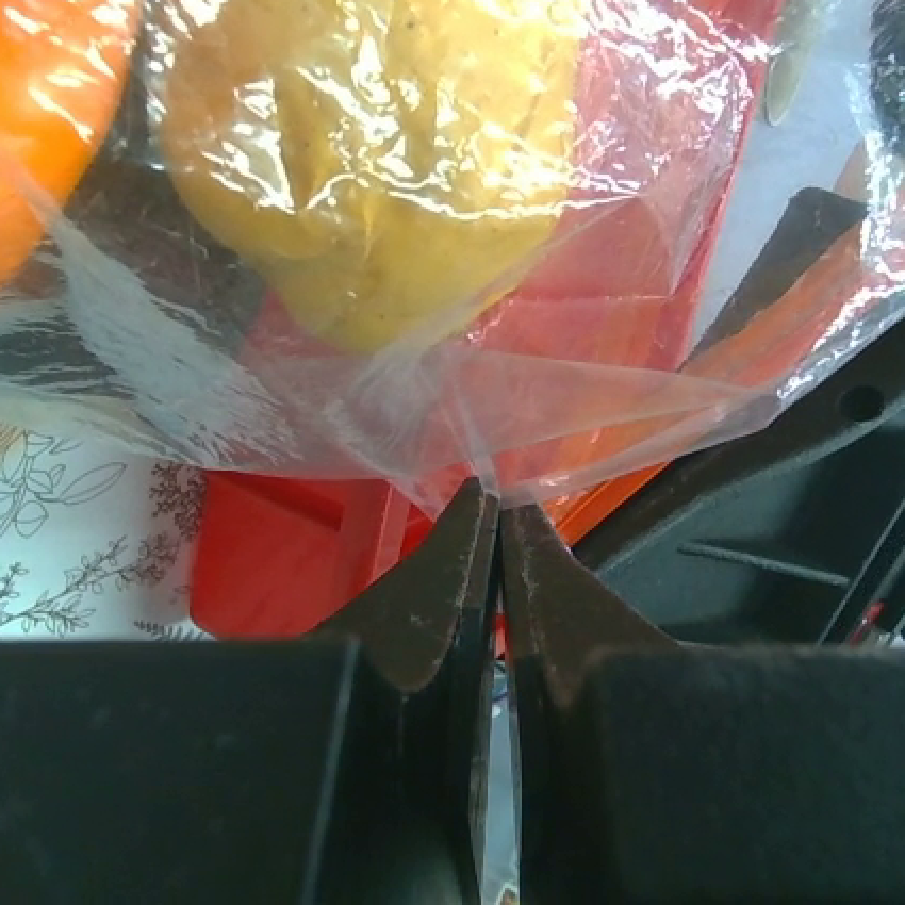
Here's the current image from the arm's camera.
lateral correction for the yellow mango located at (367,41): Left
